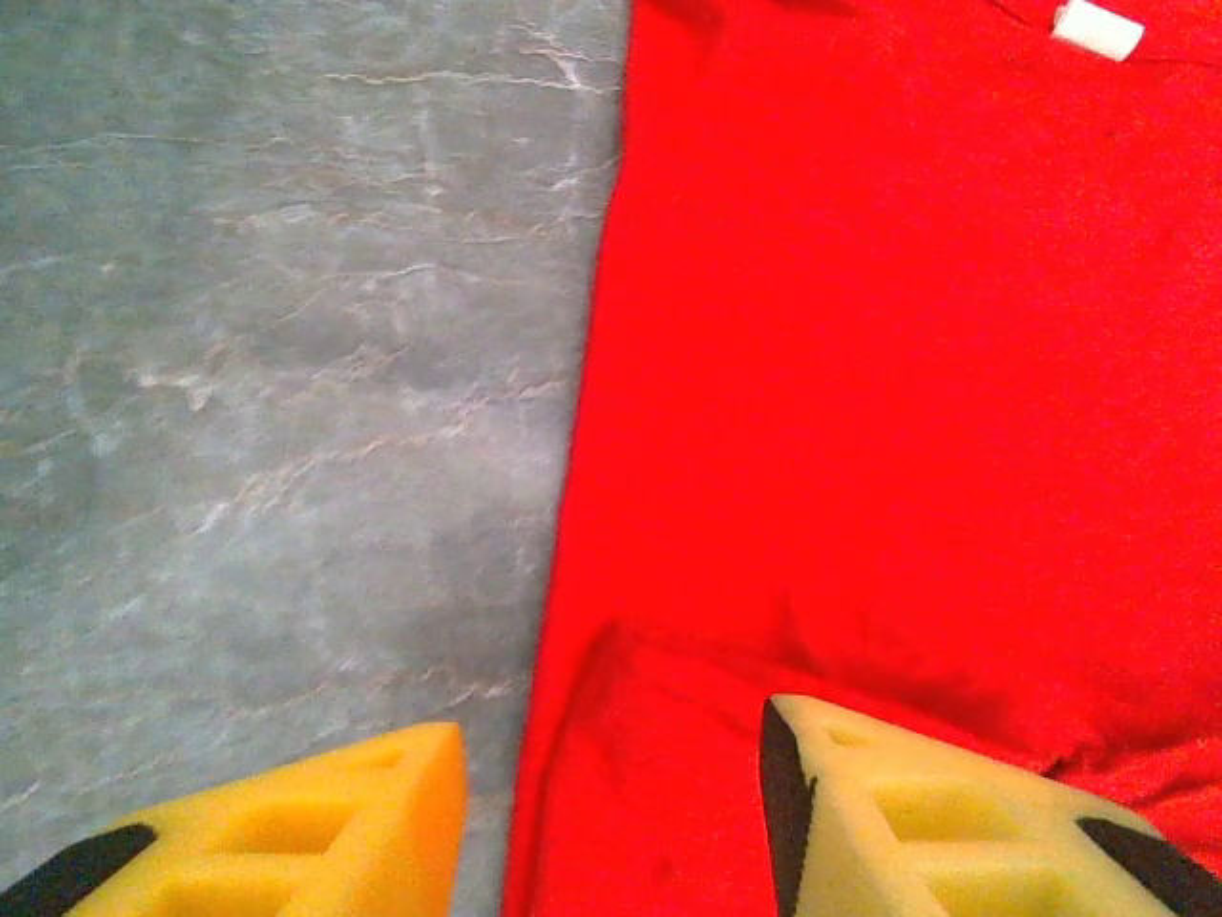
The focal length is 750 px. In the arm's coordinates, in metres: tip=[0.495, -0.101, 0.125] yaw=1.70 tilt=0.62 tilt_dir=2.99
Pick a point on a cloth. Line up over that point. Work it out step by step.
Cloth: at (898, 469)
Going straight down, the gripper lands at: (538, 651)
Error right in the picture ≈ 0.103 m
Error up in the picture ≈ 0.048 m
Picture right, in the arm's axes = (cos(yaw), sin(yaw)) = (cos(1.70), sin(1.70)) = (-0.129, 0.992)
Picture up, in the arm's axes = (-sin(yaw), cos(yaw)) = (-0.992, -0.129)
Move = error right * picture right + error up * picture up = 0.103 * (-0.129, 0.992) + 0.048 * (-0.992, -0.129) = (-0.061, 0.096) m
Goal = tip + move = (0.495, -0.101) + (-0.061, 0.096) = (0.434, -0.005) m
Distance to move = sqrt((-0.061)^2 + 0.096^2) = 0.114 m
Lined up before the move (within 0.02 m)? 0.114 >= 0.02, so no
